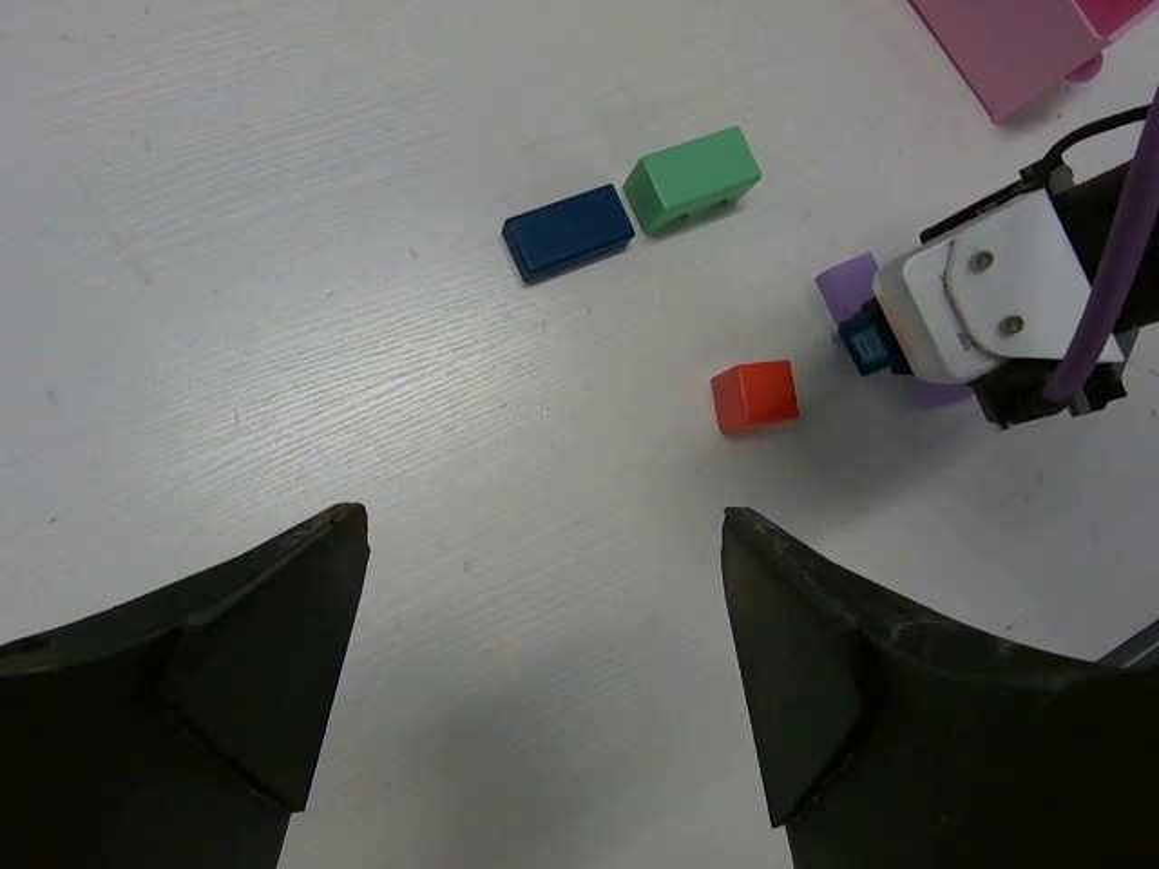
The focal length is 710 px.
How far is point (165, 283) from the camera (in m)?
0.31
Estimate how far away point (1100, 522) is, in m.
0.41
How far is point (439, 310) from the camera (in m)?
0.34
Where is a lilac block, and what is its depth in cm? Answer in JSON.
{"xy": [846, 285], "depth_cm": 37.6}
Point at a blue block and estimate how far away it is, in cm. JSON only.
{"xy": [585, 227], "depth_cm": 34.9}
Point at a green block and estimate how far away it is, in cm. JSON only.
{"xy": [681, 181], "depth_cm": 34.6}
